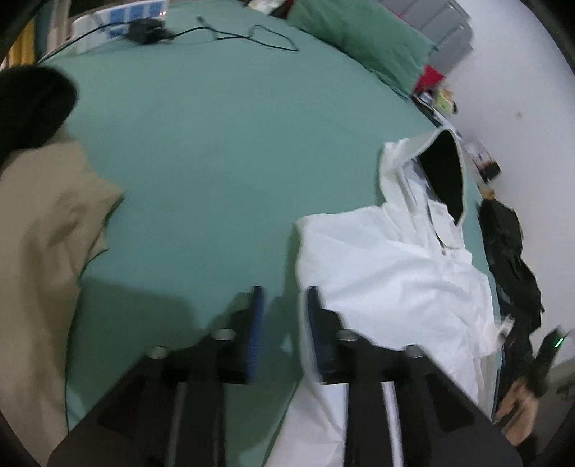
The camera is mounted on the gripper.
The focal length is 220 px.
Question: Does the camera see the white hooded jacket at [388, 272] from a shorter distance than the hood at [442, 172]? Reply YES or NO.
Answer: YES

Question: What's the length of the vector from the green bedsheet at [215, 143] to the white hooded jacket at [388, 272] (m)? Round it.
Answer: Roughly 0.19 metres

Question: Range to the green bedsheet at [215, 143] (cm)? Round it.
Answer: Roughly 17 centimetres

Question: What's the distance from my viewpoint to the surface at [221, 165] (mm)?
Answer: Roughly 164 millimetres

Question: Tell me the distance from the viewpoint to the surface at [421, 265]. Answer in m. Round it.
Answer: Roughly 0.21 metres

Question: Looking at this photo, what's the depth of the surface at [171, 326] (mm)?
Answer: Roughly 105 millimetres

